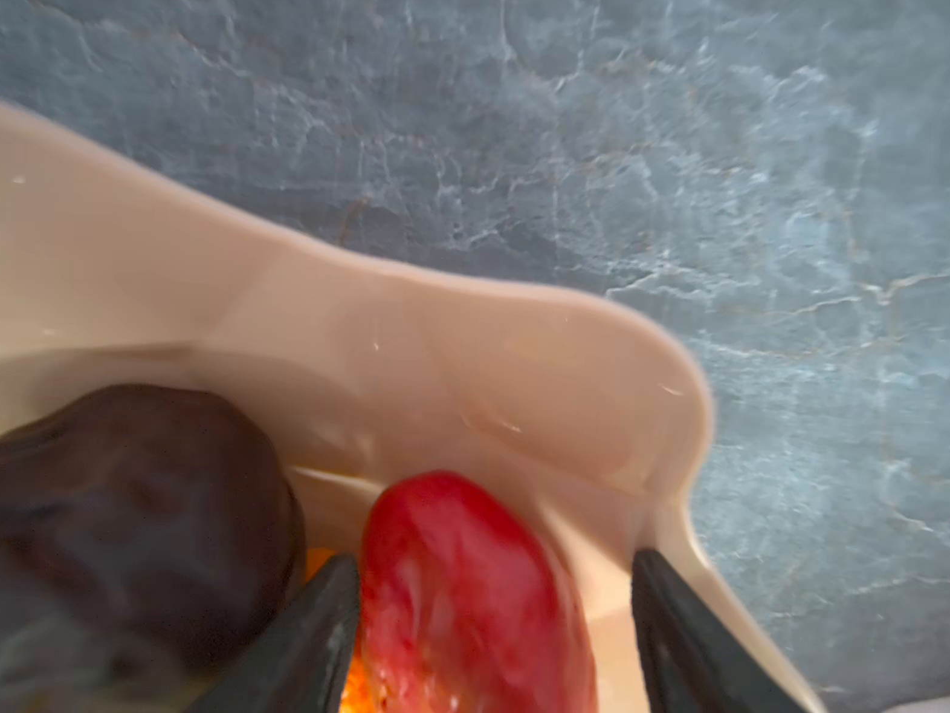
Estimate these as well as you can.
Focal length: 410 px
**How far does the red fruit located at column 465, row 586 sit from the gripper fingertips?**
About 0.8 centimetres.

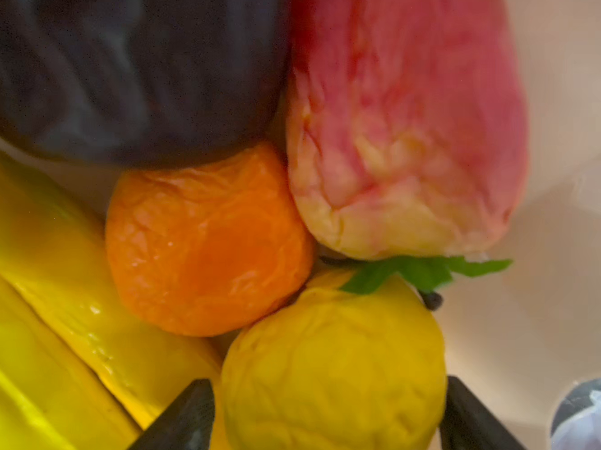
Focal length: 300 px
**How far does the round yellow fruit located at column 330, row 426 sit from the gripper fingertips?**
About 3.2 centimetres.

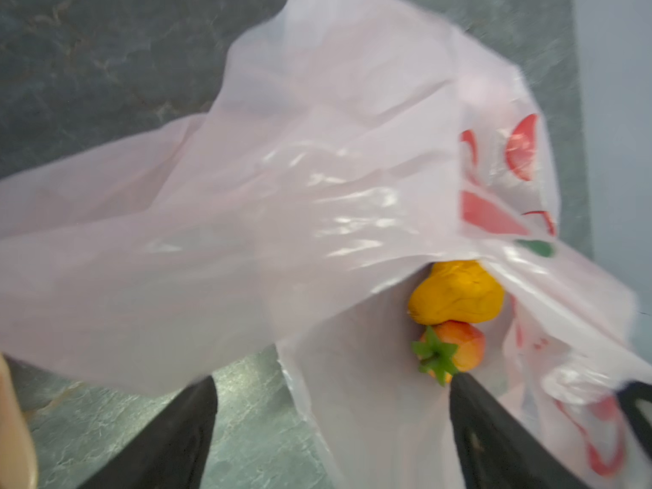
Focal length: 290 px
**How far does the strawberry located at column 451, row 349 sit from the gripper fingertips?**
About 19.9 centimetres.

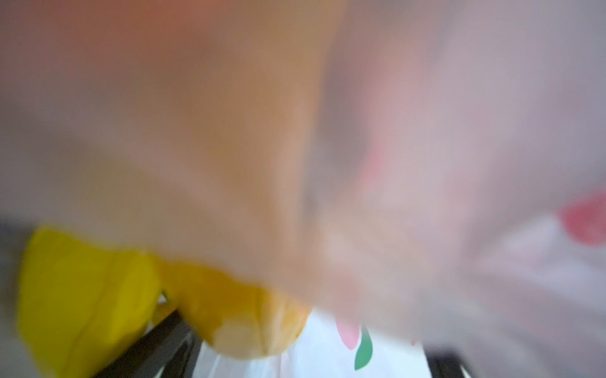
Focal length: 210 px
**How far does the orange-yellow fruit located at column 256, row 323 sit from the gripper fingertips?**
About 2.7 centimetres.

